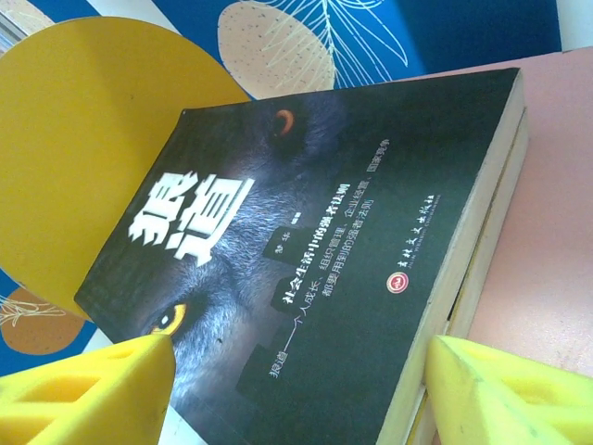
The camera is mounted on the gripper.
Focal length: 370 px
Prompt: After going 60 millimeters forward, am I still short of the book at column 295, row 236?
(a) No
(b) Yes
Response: a

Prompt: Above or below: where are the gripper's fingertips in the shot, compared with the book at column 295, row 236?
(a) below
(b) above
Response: a

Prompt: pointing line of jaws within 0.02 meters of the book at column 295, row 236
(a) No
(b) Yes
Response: b

